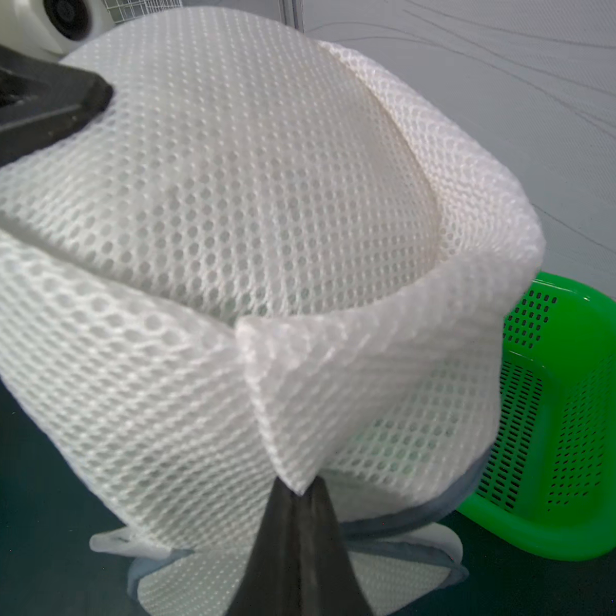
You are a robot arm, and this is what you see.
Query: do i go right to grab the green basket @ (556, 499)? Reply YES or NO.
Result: YES.
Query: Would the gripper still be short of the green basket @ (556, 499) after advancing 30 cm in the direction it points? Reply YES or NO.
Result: NO.
